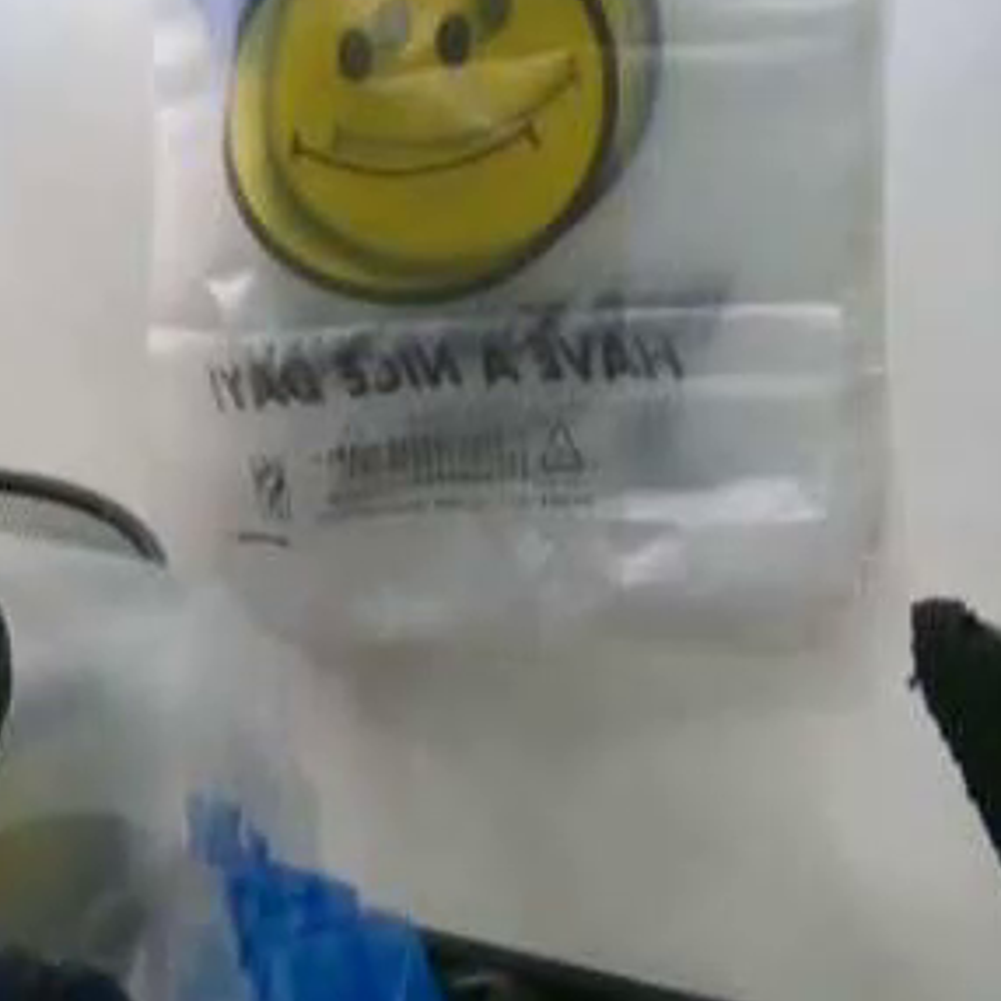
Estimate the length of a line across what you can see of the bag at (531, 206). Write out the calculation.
Physical span: about 29.7 cm
Edges: (155, 206), (876, 206)
Span in the image = 876 - 155 = 721 px
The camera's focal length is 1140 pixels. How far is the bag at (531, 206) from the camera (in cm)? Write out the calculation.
Distance from the camera = focal length * physical span / span in the image = 1140 * 29.7 / 721 = 47.0 cm
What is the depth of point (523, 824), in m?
0.578
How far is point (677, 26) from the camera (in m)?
0.414
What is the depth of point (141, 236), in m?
0.562
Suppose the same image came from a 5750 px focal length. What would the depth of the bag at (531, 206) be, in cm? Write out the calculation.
Distance from the camera = focal length * physical span / span in the image = 5750 * 29.7 / 721 = 236.9 cm
